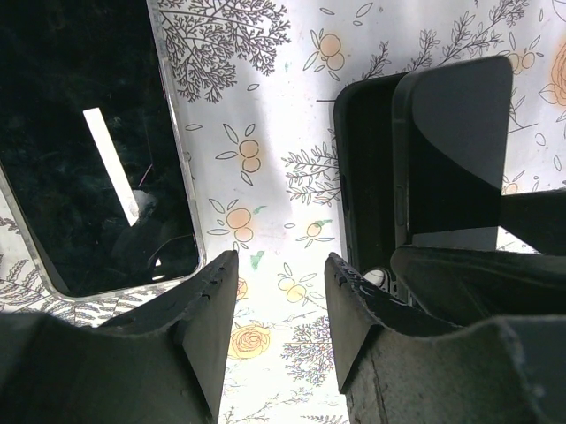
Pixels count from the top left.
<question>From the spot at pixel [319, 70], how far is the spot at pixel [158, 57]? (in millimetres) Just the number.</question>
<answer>72</answer>
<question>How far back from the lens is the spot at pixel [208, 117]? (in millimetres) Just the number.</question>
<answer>159</answer>
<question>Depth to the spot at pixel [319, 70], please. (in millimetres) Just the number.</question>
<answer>163</answer>
